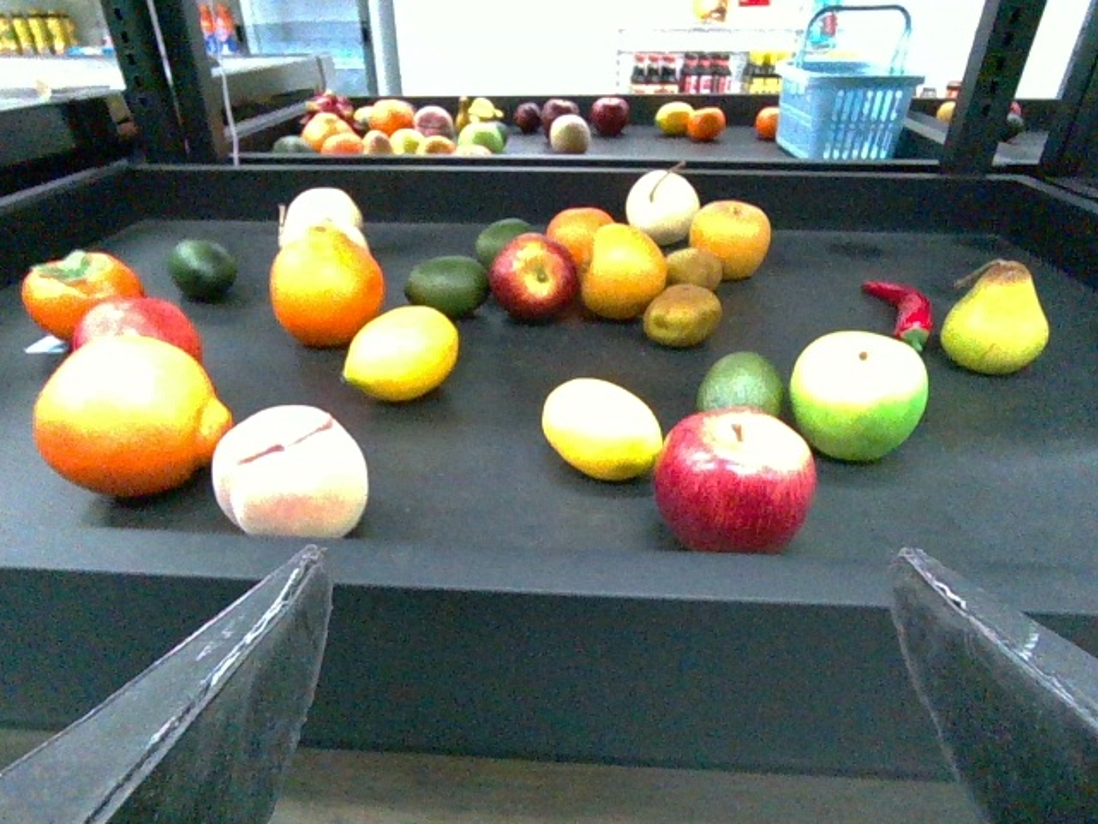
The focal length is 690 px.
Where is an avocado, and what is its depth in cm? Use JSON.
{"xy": [742, 383], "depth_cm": 46.7}
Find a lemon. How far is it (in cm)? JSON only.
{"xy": [601, 428], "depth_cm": 41.3}
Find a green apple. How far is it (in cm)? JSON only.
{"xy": [858, 392], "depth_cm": 42.6}
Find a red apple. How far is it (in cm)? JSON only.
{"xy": [736, 479], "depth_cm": 32.8}
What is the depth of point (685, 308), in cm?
60.0
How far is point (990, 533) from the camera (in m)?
0.387
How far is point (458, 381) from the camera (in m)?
0.553
